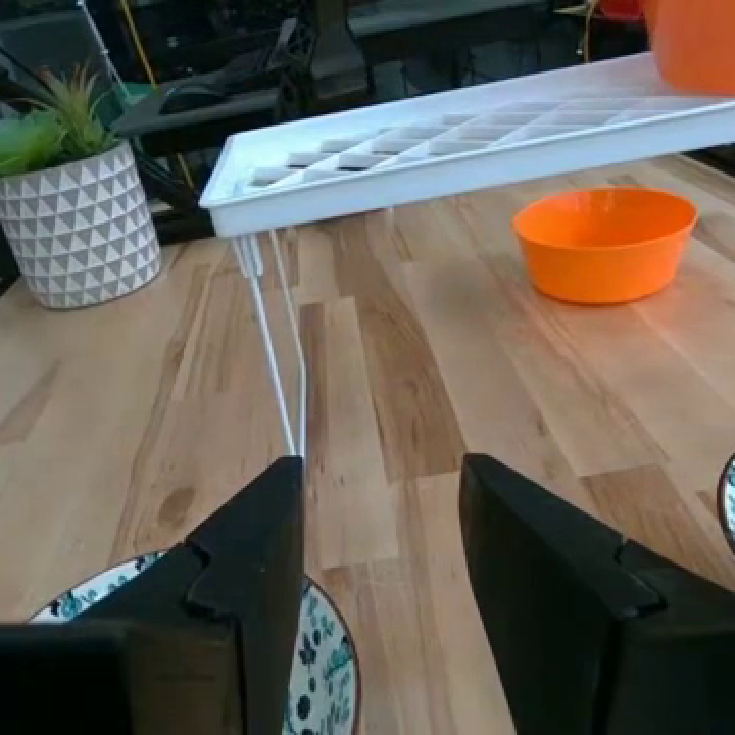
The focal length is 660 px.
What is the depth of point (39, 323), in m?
0.602
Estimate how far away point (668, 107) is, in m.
0.283
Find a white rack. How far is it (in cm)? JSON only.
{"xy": [339, 180], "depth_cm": 25.1}
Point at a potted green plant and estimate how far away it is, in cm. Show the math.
Location: (54, 164)
Edge pixels: (25, 116), (115, 297)
Apparent span = √((115 - 25)² + (297 - 116)²) = 202 px
Actual span ≈ 17.6 cm
Depth = focal length × actual span / apparent span = 660 × 17.6 / 202 = 57.5 cm
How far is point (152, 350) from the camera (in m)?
0.513
